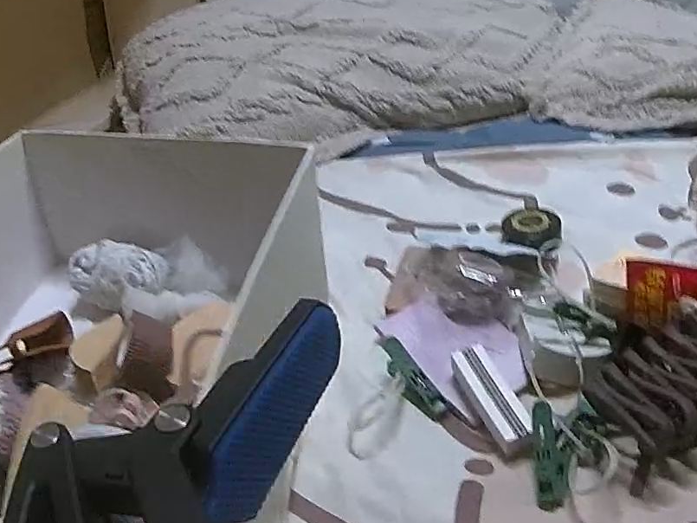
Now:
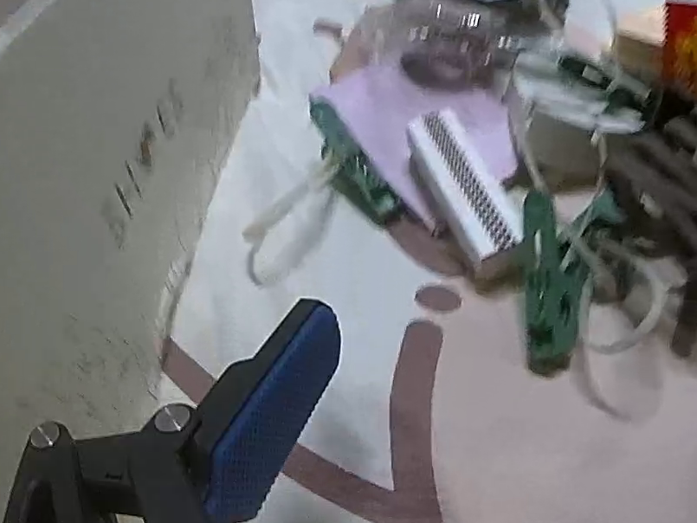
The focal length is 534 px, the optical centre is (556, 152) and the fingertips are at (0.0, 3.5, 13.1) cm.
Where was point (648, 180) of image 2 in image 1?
[609, 394]
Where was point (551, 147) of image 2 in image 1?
[548, 369]
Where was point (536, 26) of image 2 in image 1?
[536, 275]
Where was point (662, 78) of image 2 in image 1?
[626, 312]
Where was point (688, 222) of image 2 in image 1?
[633, 420]
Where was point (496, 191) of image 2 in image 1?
[513, 400]
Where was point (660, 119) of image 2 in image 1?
[621, 347]
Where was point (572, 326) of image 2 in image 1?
[565, 481]
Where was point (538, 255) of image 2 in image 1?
[543, 439]
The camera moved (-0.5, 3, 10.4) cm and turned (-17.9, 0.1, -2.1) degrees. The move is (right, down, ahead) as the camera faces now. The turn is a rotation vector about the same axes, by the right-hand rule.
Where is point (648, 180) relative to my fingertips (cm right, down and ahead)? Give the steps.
Match in image 1: (609, 394)
Lens distortion: too large to triangulate
Depth ≈ 15.2 cm
Right of the camera = (x - centre x) · depth / focal length = (648 - 556) · 15.2 / 534 = 2.6 cm
Down from the camera = (y - centre y) · depth / focal length = (180 - 152) · 15.2 / 534 = 0.8 cm
From the fingertips = (right, down, depth) - fingertips = (2.6, 0.8, 15.2) - (0.0, 3.5, 13.1) = (2.6, -2.7, 2.1) cm
Would the fingertips close on that exact spot? no
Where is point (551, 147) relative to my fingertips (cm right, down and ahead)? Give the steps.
Match in image 1: (548, 369)
Lens distortion: too large to triangulate
Depth ≈ 19.9 cm
Right of the camera = (x - centre x) · depth / focal length = (551 - 556) · 19.9 / 534 = -0.2 cm
Down from the camera = (y - centre y) · depth / focal length = (147 - 152) · 19.9 / 534 = -0.2 cm
From the fingertips = (right, down, depth) - fingertips = (-0.2, -0.2, 19.9) - (0.0, 3.5, 13.1) = (-0.2, -3.7, 6.8) cm
Would the fingertips close on that exact spot? no
